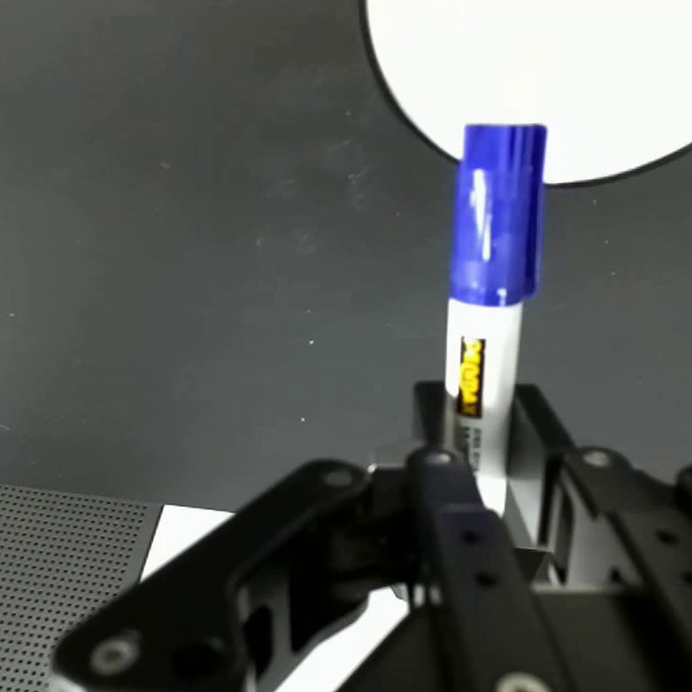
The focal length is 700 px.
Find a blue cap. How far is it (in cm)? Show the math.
Pixel: (498, 203)
Edges: (492, 306), (502, 125)
Apparent span = √((502 - 492)² + (306 - 125)²) = 181 px
Real span ≈ 3.6 cm
Distance from the camera = focal length · real span / apparent span = 700 · 3.6 / 181 = 13.9 cm
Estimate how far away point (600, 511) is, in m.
0.107
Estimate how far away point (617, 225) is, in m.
0.296
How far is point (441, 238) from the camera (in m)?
0.312
